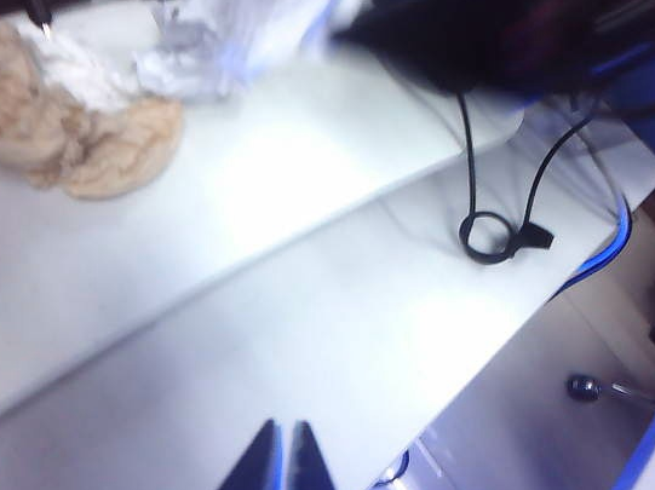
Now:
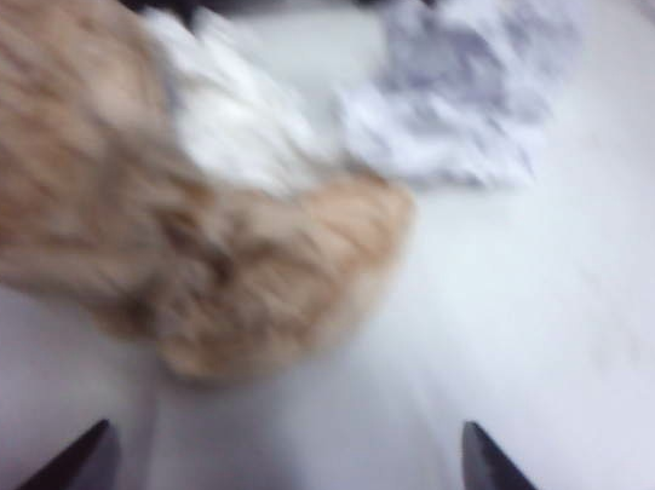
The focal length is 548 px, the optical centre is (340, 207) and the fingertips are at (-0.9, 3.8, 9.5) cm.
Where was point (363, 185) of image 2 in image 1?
[155, 102]
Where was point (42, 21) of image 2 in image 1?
out of view
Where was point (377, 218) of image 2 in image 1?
[164, 118]
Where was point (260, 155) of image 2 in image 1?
[95, 92]
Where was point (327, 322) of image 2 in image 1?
[144, 168]
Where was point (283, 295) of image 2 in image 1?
[120, 157]
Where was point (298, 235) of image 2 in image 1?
[124, 129]
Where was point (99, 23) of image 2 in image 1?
[5, 38]
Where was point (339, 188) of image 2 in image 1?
[141, 105]
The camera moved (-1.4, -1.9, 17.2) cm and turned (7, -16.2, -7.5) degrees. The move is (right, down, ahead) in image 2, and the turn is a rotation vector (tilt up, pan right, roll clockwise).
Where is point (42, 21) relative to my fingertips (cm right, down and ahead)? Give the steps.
Same point in image 1: out of view, so can't triangulate
Depth by eye ≈ 11.0 cm
Right of the camera = (x − centre x) × depth ÷ focal length = (42 − 340) × 11.0 ÷ 548 = -6.0 cm
Down from the camera = (y − centre y) × depth ÷ focal length = (21 − 207) × 11.0 ÷ 548 = -3.7 cm
Offset = (right, down, depth) − fingertips = (-6.0, -3.7, 11.0) − (-0.9, 3.8, 9.5) = (-5.1, -7.5, 1.5) cm
Is that point where the fingertips would close? no
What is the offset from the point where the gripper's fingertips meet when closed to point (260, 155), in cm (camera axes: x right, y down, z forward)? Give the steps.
Same point in image 1: (95, 92)
Lens distortion: small, but the point shifts too little to triangulate reliably
Depth by eye ≈ 15.2 cm
Right of the camera = (x − centre x) × depth ÷ focal length = (260 − 340) × 15.2 ÷ 548 = -2.2 cm
Down from the camera = (y − centre y) × depth ÷ focal length = (155 − 207) × 15.2 ÷ 548 = -1.4 cm
Offset = (right, down, depth) − fingertips = (-2.2, -1.4, 15.2) − (-0.9, 3.8, 9.5) = (-1.3, -5.2, 5.7) cm
Is that point where the fingertips would close? no
